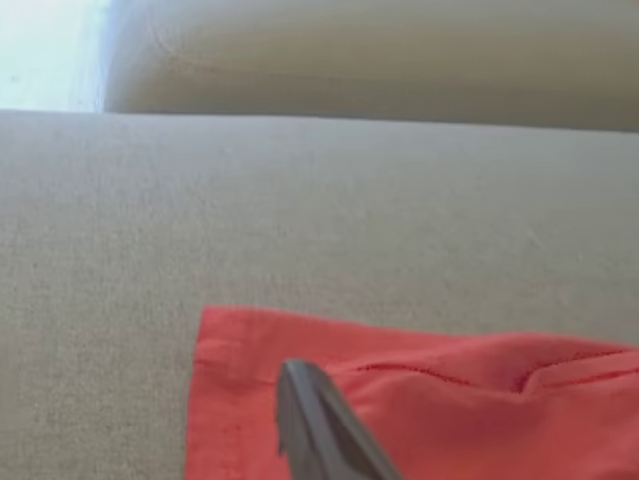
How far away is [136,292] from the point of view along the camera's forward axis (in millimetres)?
287

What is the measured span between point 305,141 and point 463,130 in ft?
0.310

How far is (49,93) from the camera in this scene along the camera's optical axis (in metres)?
1.272

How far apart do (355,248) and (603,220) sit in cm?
12.4

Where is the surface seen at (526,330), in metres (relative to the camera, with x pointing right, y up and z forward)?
(0.072, -0.033, 0.306)

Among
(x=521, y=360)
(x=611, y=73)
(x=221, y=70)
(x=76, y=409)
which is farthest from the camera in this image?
(x=611, y=73)

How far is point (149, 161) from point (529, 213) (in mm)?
177

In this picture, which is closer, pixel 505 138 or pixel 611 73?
pixel 505 138

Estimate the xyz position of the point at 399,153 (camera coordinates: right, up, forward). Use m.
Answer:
(0.039, 0.044, 0.421)

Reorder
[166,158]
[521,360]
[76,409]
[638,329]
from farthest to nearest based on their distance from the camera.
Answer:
[166,158] → [638,329] → [521,360] → [76,409]

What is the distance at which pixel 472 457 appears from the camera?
0.243 metres

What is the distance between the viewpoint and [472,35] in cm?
73.8

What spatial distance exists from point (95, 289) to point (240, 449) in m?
0.094

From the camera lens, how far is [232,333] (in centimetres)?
26.1

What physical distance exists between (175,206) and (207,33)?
361mm

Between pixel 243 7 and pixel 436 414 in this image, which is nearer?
pixel 436 414

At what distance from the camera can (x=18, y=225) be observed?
1.033 feet

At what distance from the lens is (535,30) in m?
0.767

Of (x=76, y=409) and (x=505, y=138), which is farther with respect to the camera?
(x=505, y=138)

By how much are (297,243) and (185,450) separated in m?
0.123

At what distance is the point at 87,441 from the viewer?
22.7 cm

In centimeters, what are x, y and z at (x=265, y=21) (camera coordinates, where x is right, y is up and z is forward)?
(-4.7, 19.1, 68.8)

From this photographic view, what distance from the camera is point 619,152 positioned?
1.532ft
